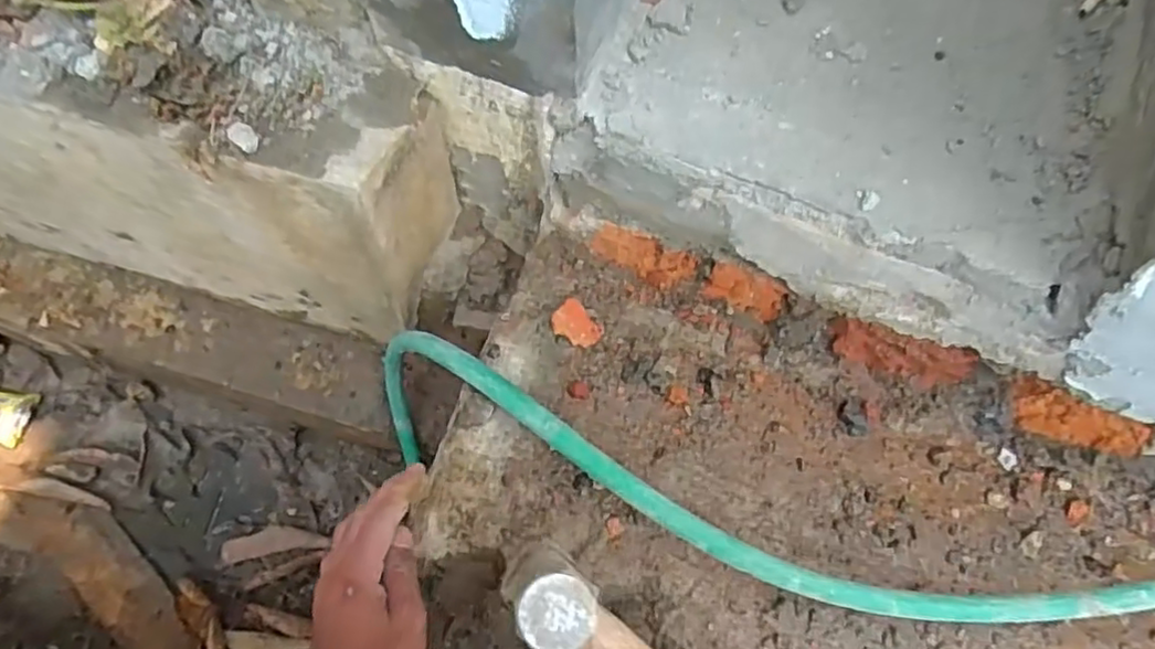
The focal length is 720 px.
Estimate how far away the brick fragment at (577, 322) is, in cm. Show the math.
Edges: (558, 307), (595, 344)
Actual span: about 4.4 cm
Span in the image = sqrt((595 - 558)^2 + (344 - 307)^2) = 52 px
Depth = focal length * actual span / span in the image = 720 * 4.4 / 52 = 60.9 cm
